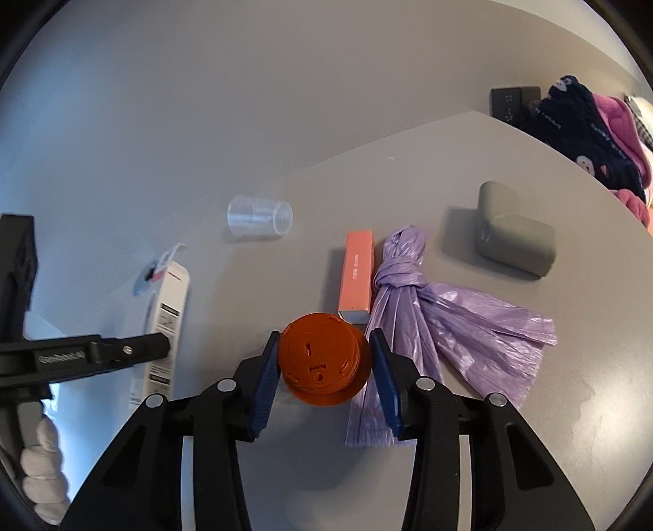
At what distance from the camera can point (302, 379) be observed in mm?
94

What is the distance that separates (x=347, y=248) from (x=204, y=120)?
224mm

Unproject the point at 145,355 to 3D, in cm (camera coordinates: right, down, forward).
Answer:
(-11.8, 5.2, 12.2)

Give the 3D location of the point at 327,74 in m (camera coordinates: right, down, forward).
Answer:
(-0.003, -0.232, 0.221)

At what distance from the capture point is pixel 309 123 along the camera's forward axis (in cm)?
26.4

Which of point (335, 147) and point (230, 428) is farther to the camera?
point (335, 147)

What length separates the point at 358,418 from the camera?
0.123 m

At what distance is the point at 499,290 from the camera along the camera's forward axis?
13.8 cm

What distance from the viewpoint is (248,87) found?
0.681 ft

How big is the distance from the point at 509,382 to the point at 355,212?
18.7cm

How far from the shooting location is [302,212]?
0.253 meters

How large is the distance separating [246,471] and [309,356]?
0.107 metres

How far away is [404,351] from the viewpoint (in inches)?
5.01

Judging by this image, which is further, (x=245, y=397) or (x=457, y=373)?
(x=457, y=373)

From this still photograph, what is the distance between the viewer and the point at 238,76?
0.194 meters

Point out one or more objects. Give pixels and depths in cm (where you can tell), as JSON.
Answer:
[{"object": "clear plastic cup", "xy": [258, 216]}, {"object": "pink box", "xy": [357, 275], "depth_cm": 15.9}, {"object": "knotted purple plastic bag", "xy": [441, 310], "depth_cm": 13.1}, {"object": "orange round lid", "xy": [324, 360], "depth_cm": 9.7}, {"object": "grey rounded case", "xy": [516, 237], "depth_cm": 12.5}, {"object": "dark wall socket", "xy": [514, 102]}]

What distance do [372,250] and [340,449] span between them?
13.1cm

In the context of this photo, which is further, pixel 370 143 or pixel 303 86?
pixel 370 143
